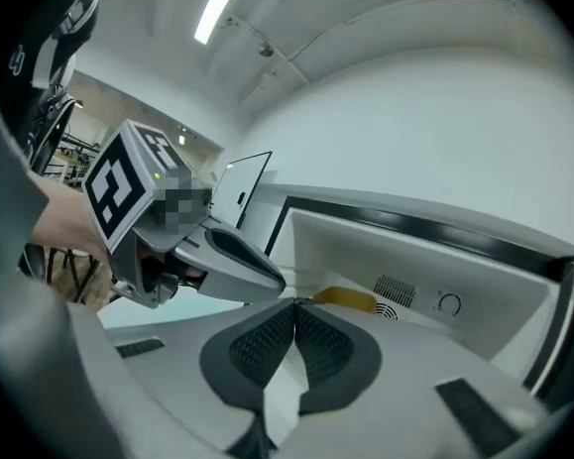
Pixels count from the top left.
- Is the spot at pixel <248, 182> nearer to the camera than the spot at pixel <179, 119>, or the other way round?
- the spot at pixel <248, 182>
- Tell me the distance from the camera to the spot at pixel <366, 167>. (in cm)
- 69.9 centimetres
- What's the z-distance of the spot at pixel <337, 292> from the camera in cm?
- 33.1 centimetres
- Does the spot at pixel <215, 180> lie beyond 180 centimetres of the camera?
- yes
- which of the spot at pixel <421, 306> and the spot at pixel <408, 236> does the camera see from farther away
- the spot at pixel <421, 306>
